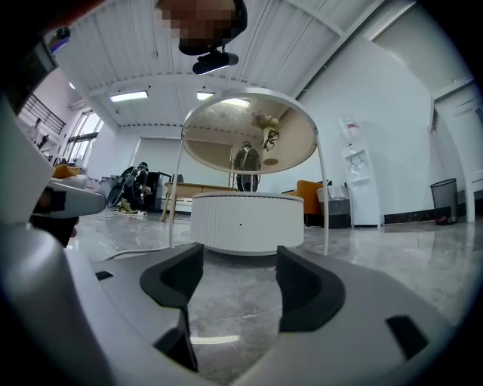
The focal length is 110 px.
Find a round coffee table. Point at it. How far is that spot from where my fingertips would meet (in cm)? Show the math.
Where the fingertips would meet: at (232, 244), depth ≈ 10.7 cm
Round coffee table: at (247, 221), depth ≈ 26.9 cm
Forward = object depth - fingertip depth = 26.9 - 10.7 = 16.2 cm
Right of the fingertips ≈ 2.4 cm
Down from the fingertips ≈ 1.9 cm
Straight-line distance = √(forward² + right² + down²) = √(16.2² + 2.4² + 1.9²) = 16.5 cm
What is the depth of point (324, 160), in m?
1.550
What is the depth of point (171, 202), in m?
0.364
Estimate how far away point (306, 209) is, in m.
1.179
